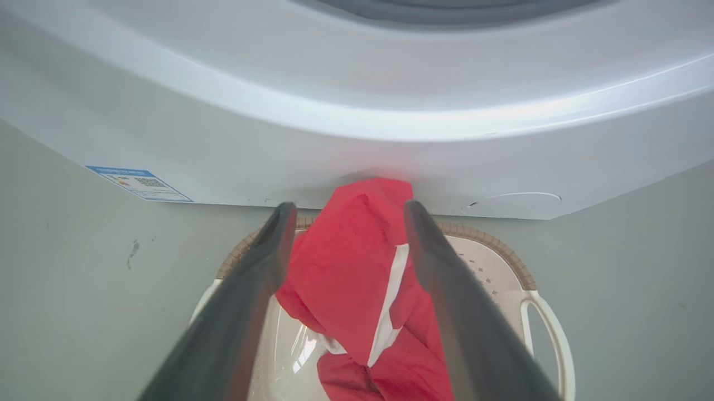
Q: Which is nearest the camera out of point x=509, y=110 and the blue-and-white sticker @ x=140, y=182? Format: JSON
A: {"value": "point x=509, y=110"}
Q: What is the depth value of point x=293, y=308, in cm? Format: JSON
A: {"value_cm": 30.3}
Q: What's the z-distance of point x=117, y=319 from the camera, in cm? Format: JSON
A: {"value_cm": 34.6}
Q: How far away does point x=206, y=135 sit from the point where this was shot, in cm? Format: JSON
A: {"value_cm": 22.6}
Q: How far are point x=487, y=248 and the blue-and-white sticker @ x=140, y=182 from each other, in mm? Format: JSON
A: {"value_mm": 409}
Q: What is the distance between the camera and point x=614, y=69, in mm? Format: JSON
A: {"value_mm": 165}
